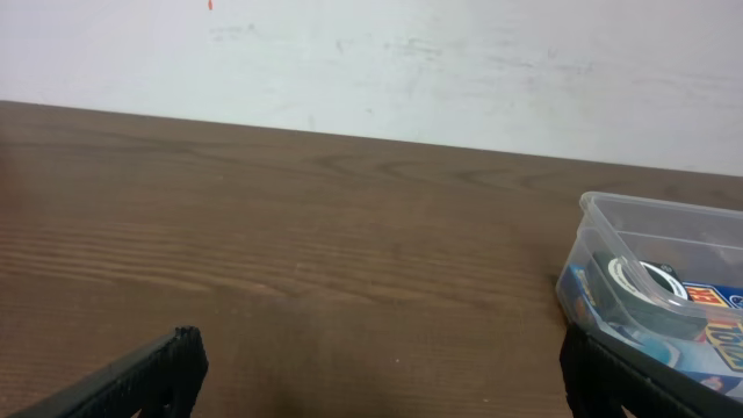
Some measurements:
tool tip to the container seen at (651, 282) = 0.229 m
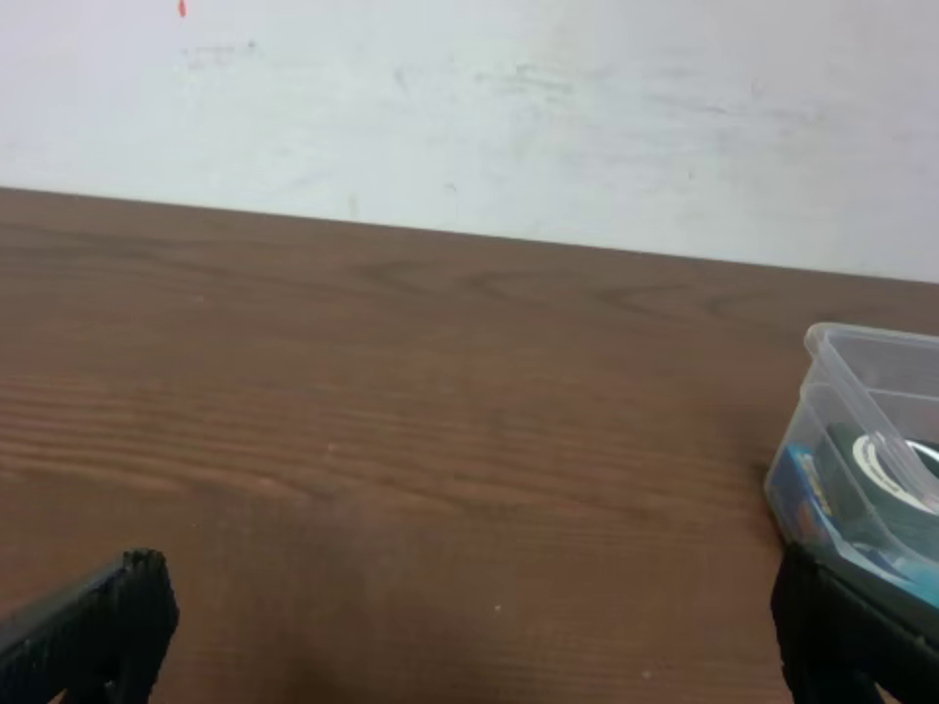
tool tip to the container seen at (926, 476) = 0.230 m
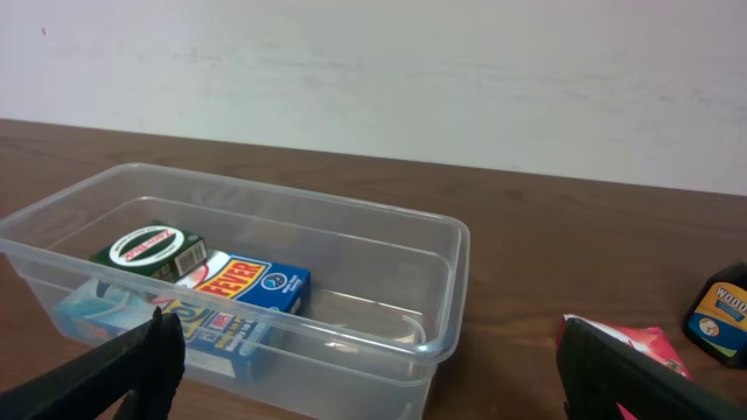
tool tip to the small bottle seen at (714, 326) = 0.343 m
